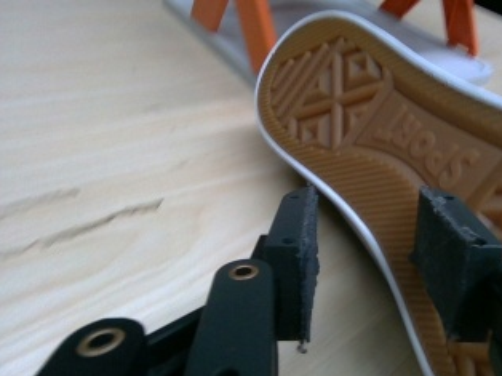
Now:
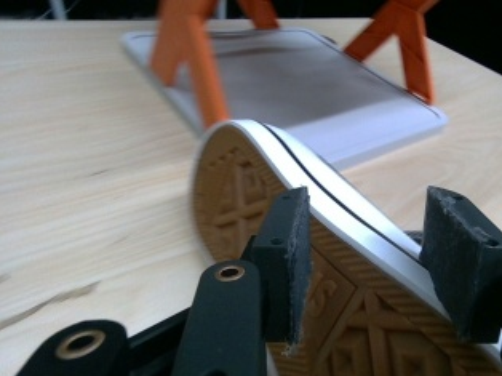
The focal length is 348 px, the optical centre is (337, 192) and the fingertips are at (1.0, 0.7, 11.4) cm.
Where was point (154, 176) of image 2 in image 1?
[206, 111]
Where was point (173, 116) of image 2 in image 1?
[217, 61]
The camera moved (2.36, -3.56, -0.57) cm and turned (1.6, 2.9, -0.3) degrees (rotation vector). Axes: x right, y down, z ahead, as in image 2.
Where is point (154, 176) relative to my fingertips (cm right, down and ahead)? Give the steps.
Match in image 1: (206, 111)
Lens distortion: small
With the camera's turn undone = (206, 111) rotated by (-1.6, -2.9, 0.3) degrees = (187, 119)
Disparity in y = 119 - 176 = -57 px
Pixels from centre = 119 - 192 = -73 px
Depth = (focal length · move down - pixels from centre · move ahead) / disparity = (348 · (-3.56) - (-73) · (-0.57)) / (-57) = (-1238.88 - 41.61) / (-57) = -1280.49 / (-57) = 22.5 cm
Right of the camera = (x - centre x) · depth / focal length = (154 - 337) · 22.5 / 348 = -11.8 cm
Down from the camera = (y - centre y) · depth / focal length = (176 - 192) · 22.5 / 348 = -1.0 cm
From the fingertips = (right, down, depth) - fingertips = (-11.8, -1.0, 22.5) - (1.0, 0.7, 11.4) = (-12.8, -1.7, 11.1) cm
Is that point where the fingertips would close? no
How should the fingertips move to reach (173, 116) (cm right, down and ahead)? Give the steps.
Match in image 1: (217, 61)
Lens distortion: small
With the camera's turn undone = (217, 61) rotated by (-1.6, -2.9, 0.3) degrees = (199, 69)
Disparity in y = 69 - 116 = -47 px
Pixels from centre = 69 - 192 = -123 px
Depth = (focal length · move down - pixels from centre · move ahead) / disparity = (348 · (-3.56) - (-123) · (-0.57)) / (-47) = (-1238.88 - 70.11) / (-47) = -1308.99 / (-47) = 27.9 cm
Right of the camera = (x - centre x) · depth / focal length = (173 - 337) · 27.9 / 348 = -13.1 cm
Down from the camera = (y - centre y) · depth / focal length = (116 - 192) · 27.9 / 348 = -6.1 cm
From the fingertips = (right, down, depth) - fingertips = (-13.1, -6.1, 27.9) - (1.0, 0.7, 11.4) = (-14.1, -6.8, 16.5) cm
Is that point where the fingertips would close? no
